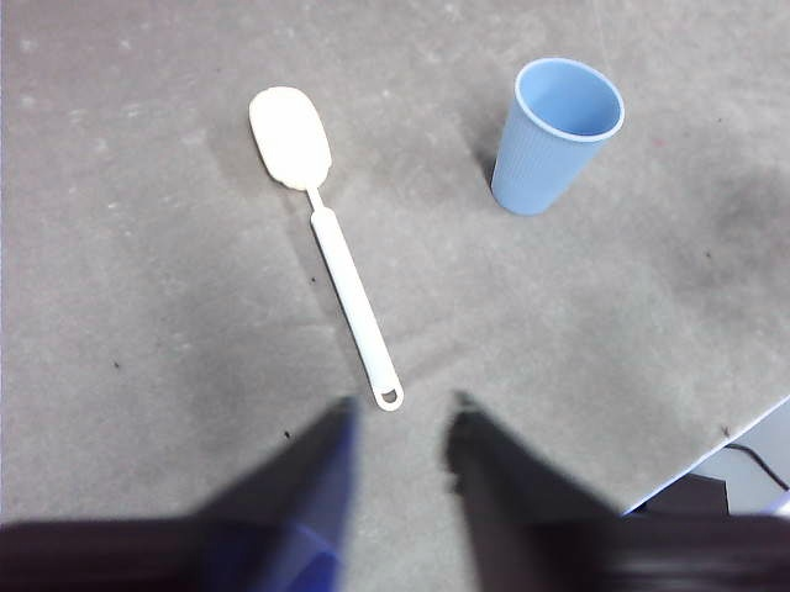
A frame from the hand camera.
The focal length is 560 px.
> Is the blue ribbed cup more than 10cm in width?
no
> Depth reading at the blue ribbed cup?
The blue ribbed cup sits 44.8cm from the camera.
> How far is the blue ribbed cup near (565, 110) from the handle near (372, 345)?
The 3D distance between the blue ribbed cup near (565, 110) and the handle near (372, 345) comes to 24.4cm.
